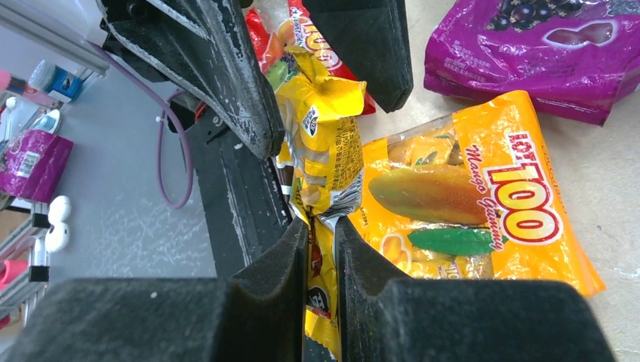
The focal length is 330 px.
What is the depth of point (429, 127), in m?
0.242
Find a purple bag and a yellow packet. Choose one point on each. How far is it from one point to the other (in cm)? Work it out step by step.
Purple bag: pixel (34, 156), depth: about 60.6 cm
Yellow packet: pixel (321, 99), depth: about 10.0 cm
Difference in the image plane: about 54.6 cm
Depth difference = 60.6 - 10.0 = 50.6 cm
Total distance = sqrt(difference in the image plane^2 + depth difference^2) = sqrt(54.6^2 + 50.6^2) = 74.4 cm
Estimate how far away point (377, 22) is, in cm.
11.9
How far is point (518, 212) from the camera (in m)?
0.193
